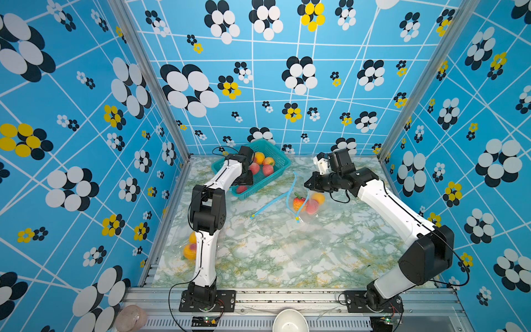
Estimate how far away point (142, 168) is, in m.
0.869
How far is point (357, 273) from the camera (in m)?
0.819
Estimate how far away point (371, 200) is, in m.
0.542
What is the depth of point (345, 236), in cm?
91.1
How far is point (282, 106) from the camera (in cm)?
102.8
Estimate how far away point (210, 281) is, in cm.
64.8
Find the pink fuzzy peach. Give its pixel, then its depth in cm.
(313, 206), 87.9 cm
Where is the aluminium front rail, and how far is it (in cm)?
(257, 308), 74.4 cm
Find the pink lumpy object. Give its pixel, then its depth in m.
(131, 317), 0.711 m
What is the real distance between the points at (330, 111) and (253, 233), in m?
0.716
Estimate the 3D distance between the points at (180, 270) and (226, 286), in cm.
20.4
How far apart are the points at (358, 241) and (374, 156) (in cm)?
59.2
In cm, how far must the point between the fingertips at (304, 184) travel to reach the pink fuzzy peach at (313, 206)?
12.2
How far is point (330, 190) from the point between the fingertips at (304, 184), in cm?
13.5
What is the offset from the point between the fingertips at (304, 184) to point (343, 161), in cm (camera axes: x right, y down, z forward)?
8.9, -8.2, -18.9
